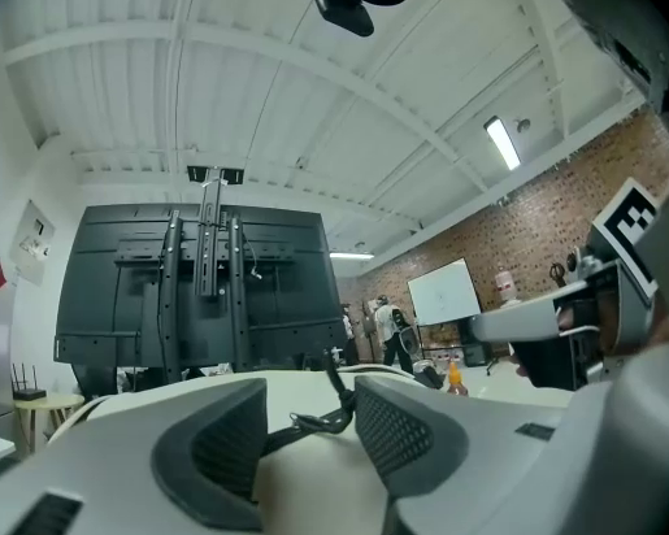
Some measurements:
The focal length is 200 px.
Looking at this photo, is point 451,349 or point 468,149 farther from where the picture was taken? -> point 451,349
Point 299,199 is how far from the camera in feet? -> 8.7 feet
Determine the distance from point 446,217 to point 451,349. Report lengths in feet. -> 8.5 feet
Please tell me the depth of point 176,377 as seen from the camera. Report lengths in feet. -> 1.3 feet
